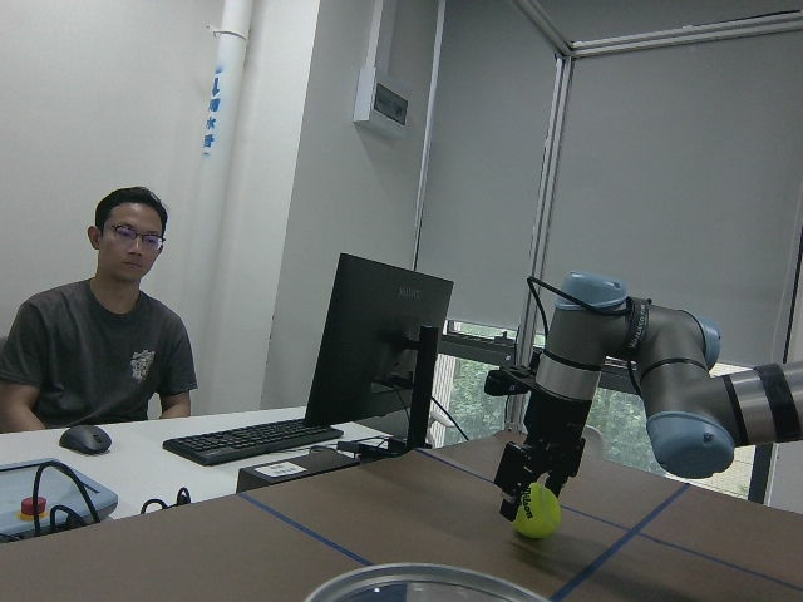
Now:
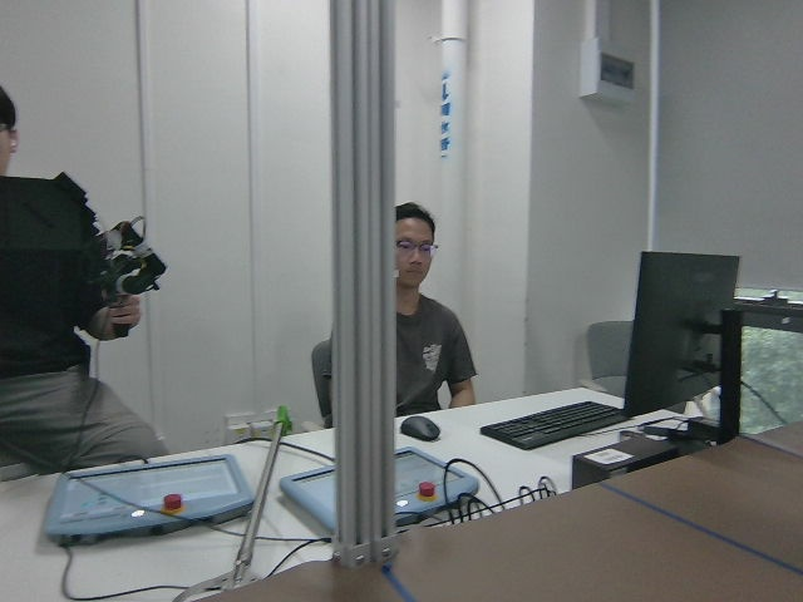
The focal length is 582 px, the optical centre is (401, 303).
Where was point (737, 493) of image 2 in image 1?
[380, 506]
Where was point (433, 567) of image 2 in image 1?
out of view
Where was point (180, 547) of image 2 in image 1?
out of view
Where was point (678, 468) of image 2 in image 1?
[334, 480]
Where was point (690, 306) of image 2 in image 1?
[387, 319]
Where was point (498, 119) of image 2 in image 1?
[269, 127]
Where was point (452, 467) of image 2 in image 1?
[96, 479]
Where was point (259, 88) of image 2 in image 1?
out of view
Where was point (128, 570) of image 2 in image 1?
out of view
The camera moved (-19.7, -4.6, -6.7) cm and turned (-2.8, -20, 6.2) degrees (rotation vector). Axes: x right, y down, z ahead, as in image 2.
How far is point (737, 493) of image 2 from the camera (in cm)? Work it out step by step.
In image 1: (380, 506)
Lens distortion: small
Without the rotation = (380, 506) rotated by (2.8, 20, -6.2) degrees = (610, 475)
Parallax in x = 610 - 737 = -127 px
Pixels from centre = 610 - 401 = 209 px
Depth = (focal length * move right - pixels from centre * move ahead) / parallax = (582 * (-19.7) - 209 * (-6.7)) / (-127) = (-11465.4 - (-1400.3)) / (-127) = -10065.1 / (-127) = 79.3 cm
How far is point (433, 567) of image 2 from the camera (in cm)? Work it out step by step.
In image 1: out of view, so can't triangulate
Estimated depth: about 60.0 cm
